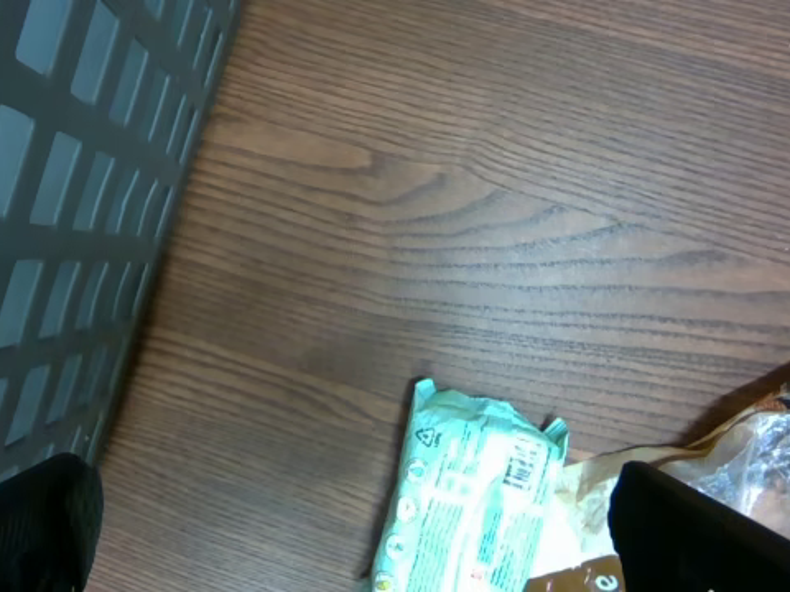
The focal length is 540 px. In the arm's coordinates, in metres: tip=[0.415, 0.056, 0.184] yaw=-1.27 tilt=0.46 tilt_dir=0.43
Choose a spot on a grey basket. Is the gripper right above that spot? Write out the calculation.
Grey basket: at (10, 107)
Going straight down, the gripper lands at: (368, 361)
Offset right in the image ~ -0.078 m
Offset up in the image ~ 0.076 m
Image right, in the arm's axes = (cos(yaw), sin(yaw)) = (cos(-1.27), sin(-1.27)) = (0.296, -0.955)
Image up, in the arm's axes = (-sin(yaw), cos(yaw)) = (0.955, 0.296)
Move = offset right * image right + offset up * image up = -0.078 * (0.296, -0.955) + 0.076 * (0.955, 0.296) = (0.049, 0.097) m
New position = tip + move = (0.415, 0.056) + (0.049, 0.097) = (0.464, 0.153) m
Distance to move = sqrt(0.049**2 + 0.097**2) = 0.109 m
Lined up (within 0.02 m)? 0.109 >= 0.02, so no
